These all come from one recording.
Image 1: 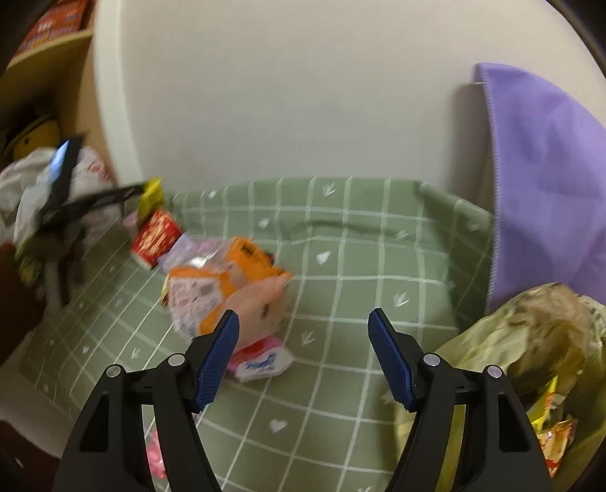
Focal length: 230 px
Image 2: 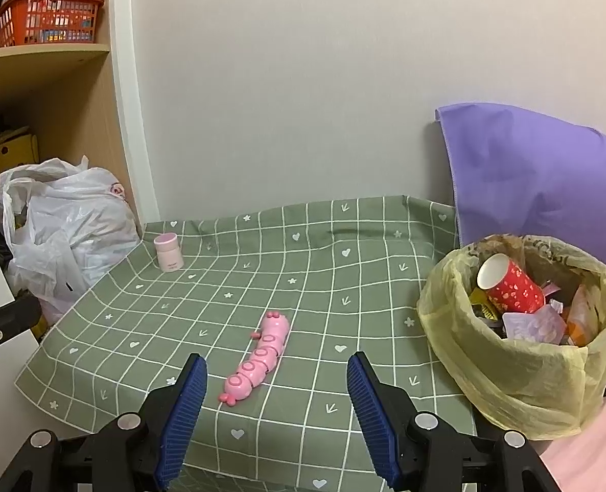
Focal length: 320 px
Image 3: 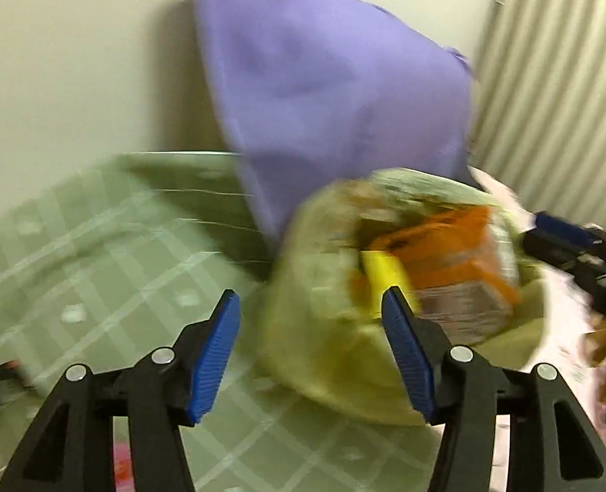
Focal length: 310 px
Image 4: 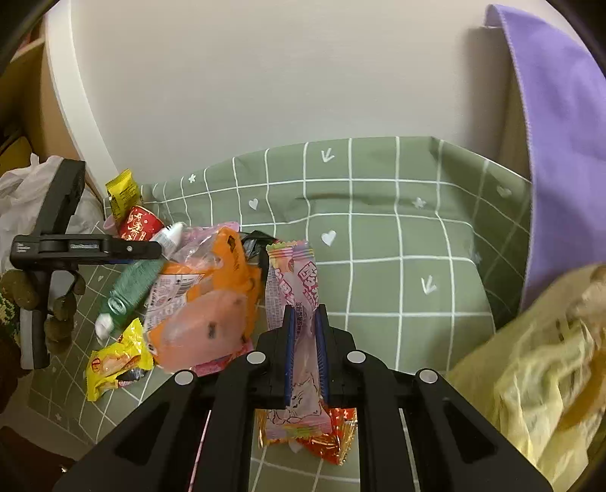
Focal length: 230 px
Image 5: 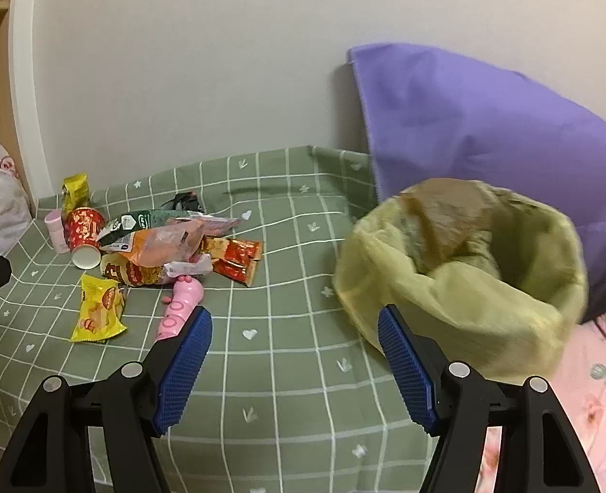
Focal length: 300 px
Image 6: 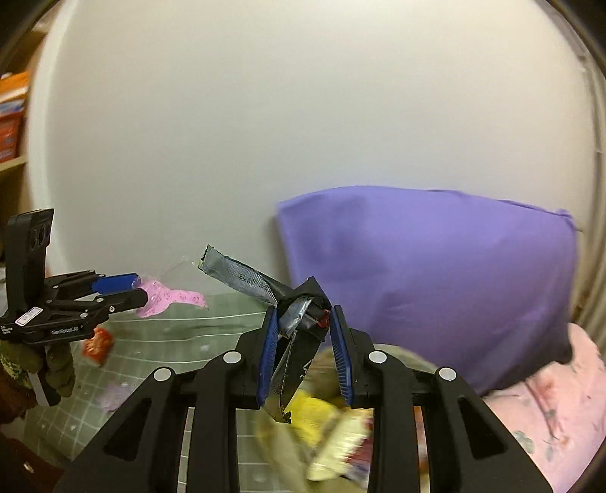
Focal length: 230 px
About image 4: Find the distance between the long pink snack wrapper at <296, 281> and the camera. That's 141 mm.
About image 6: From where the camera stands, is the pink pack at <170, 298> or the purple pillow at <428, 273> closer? The pink pack is closer to the camera.
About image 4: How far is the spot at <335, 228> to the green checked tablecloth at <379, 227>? About 43 mm, straight-line.
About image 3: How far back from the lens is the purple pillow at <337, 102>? Maybe 293 mm.
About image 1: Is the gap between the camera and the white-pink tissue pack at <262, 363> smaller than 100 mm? No
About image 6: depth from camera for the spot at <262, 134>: Roughly 330 mm from the viewpoint.
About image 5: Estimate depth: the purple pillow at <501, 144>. It's 357 mm away.
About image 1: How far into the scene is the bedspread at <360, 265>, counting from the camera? I'd estimate 260 mm.
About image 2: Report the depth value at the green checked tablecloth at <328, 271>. Roughly 522 mm from the viewpoint.
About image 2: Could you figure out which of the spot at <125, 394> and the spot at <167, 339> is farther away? the spot at <167, 339>
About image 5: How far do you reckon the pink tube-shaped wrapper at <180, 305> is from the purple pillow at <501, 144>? Straight line: 488 mm.
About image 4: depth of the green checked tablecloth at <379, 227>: About 215 mm from the camera.
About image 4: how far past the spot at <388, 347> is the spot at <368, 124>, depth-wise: It's 33 mm deeper.
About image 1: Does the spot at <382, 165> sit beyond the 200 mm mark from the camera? Yes
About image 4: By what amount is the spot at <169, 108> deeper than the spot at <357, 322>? Something like 32 mm.
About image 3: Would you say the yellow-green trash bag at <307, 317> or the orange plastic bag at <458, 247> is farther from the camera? The farther one is the orange plastic bag.
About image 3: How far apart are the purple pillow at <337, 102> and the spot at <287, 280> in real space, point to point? Close to 189 mm.
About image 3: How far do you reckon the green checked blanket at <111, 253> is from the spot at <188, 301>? Looks like 89 mm.
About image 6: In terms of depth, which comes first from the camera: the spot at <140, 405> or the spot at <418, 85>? the spot at <140, 405>
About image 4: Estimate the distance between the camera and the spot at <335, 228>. Around 231 mm.
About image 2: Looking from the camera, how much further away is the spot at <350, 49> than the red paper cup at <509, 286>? It's 164 mm deeper.
